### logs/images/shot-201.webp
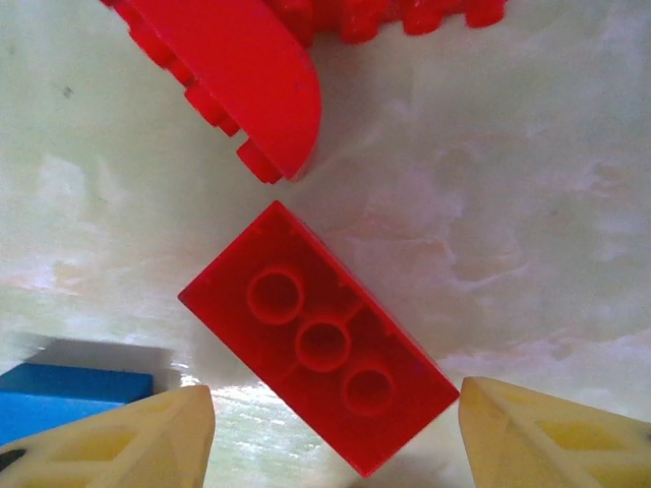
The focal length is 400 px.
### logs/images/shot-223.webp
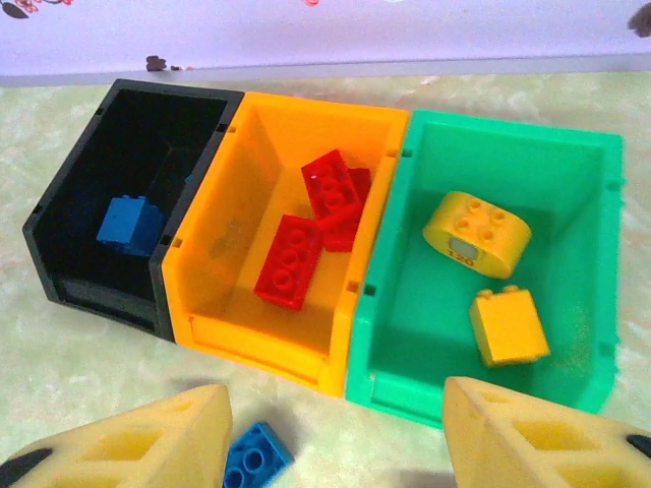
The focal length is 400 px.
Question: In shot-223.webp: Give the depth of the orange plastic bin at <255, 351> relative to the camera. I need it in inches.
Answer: 9.8 inches

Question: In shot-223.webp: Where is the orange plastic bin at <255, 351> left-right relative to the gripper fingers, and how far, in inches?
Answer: Left by 1.9 inches

